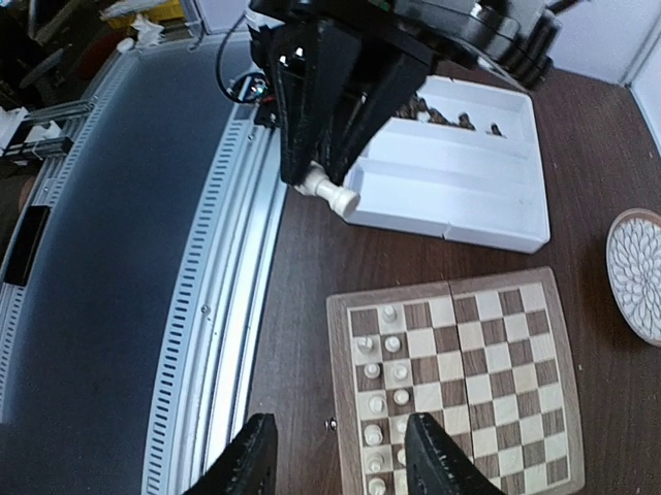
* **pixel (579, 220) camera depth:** 0.434 meters
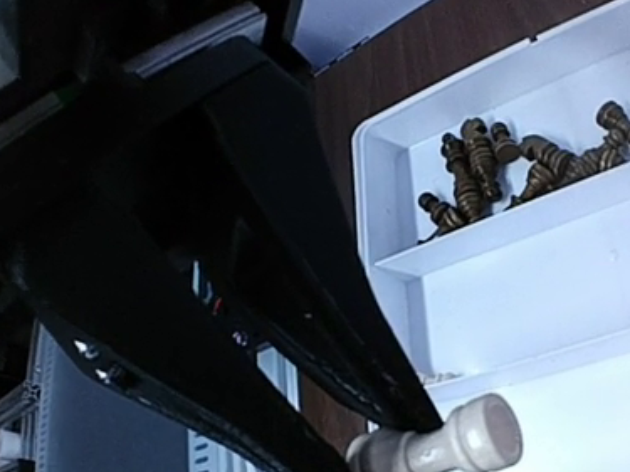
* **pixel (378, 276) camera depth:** 0.330 meters
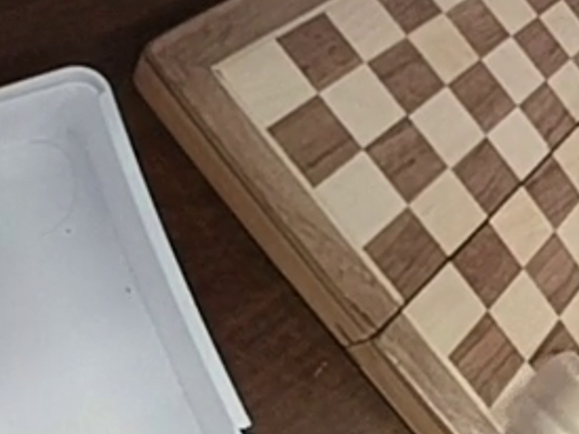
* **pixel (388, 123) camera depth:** 0.301 meters
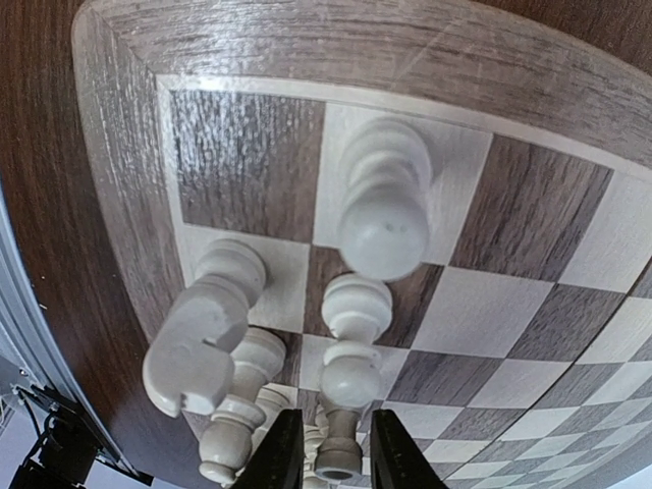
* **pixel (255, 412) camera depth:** 0.074 meters
